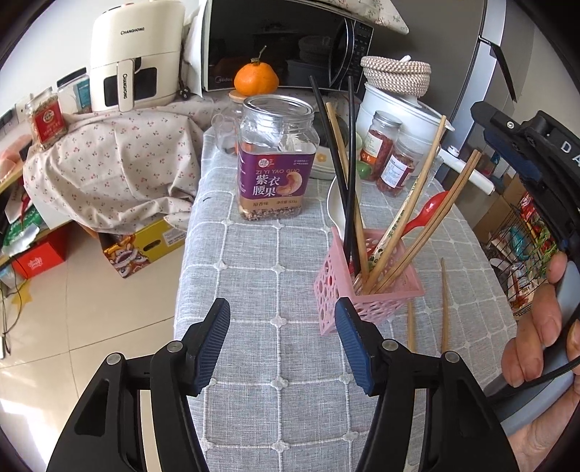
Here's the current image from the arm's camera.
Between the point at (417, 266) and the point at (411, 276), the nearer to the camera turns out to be the point at (411, 276).
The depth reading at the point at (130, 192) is forty-three centimetres.
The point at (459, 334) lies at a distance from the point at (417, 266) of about fourteen centimetres.
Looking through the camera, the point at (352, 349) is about eight centimetres away.
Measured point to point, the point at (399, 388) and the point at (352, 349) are three centimetres apart.
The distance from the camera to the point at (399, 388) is five centimetres.
